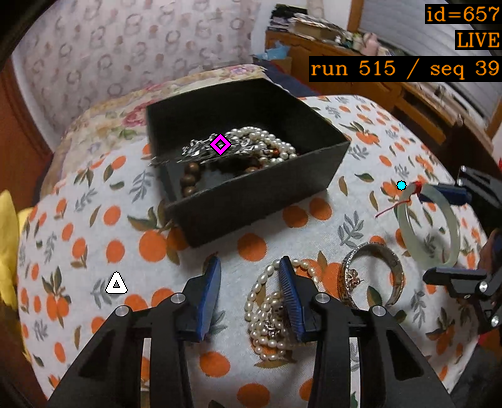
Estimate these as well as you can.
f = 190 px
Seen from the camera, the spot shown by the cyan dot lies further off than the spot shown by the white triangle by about 63 millimeters.
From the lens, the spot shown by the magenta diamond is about 158 millimeters away.
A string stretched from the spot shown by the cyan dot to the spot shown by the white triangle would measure 303 millimeters.
